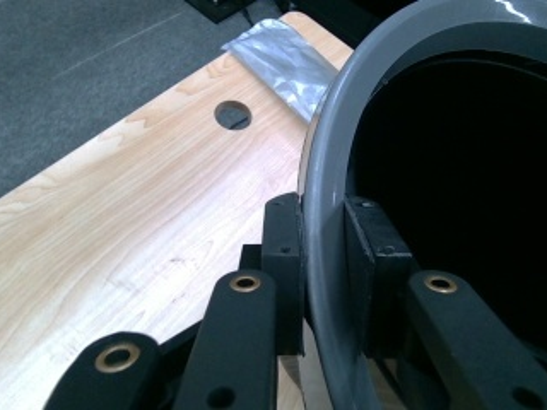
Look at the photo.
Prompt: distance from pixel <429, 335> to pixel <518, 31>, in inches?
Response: 5.9

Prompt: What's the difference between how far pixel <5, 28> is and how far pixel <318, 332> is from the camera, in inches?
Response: 47.5

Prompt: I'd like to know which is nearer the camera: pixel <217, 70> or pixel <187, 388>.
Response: pixel <187, 388>

